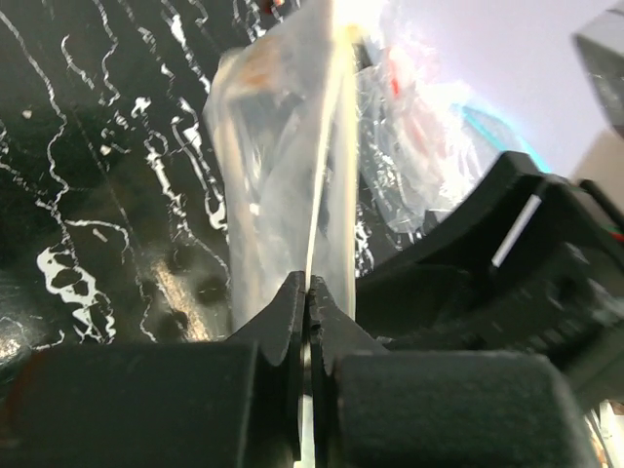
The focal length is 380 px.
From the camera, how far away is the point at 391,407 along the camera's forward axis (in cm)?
3.1

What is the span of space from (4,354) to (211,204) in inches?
6.92

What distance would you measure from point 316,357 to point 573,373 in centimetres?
8.2

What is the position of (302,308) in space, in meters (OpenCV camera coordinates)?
(-0.003, 0.020, 0.108)

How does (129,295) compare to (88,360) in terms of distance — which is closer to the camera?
(88,360)

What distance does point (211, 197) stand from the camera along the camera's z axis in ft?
1.094

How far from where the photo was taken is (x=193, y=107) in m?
0.344

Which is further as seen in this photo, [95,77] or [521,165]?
[95,77]

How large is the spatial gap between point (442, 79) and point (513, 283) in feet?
1.990

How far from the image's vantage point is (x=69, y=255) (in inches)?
9.50

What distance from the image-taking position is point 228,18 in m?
0.410

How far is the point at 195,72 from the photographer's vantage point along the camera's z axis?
0.356 m

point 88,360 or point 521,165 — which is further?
point 521,165

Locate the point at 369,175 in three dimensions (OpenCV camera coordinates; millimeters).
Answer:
(79, -87, 539)

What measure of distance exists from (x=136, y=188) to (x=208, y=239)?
6.8cm

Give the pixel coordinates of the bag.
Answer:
(278, 166)

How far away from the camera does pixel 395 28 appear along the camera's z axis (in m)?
0.672

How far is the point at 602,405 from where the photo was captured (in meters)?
0.119
